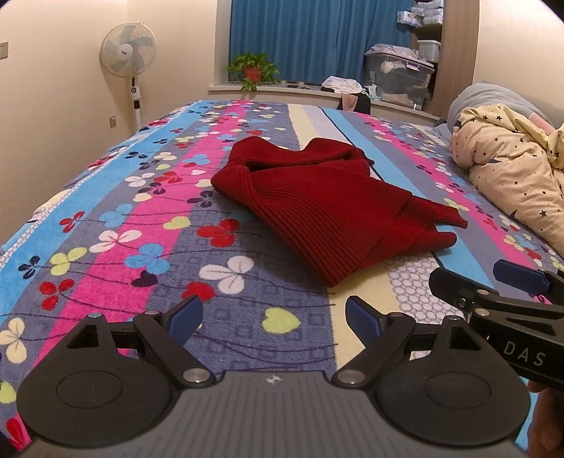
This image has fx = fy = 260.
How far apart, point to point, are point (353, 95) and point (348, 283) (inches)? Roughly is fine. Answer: about 77 inches
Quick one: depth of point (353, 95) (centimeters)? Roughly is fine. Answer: about 179 centimeters
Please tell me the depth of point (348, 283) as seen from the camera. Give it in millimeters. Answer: about 321 millimeters
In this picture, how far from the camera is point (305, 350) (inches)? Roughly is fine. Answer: about 10 inches
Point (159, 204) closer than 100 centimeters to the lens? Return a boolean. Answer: true
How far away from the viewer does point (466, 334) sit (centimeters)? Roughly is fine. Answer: about 7 centimeters
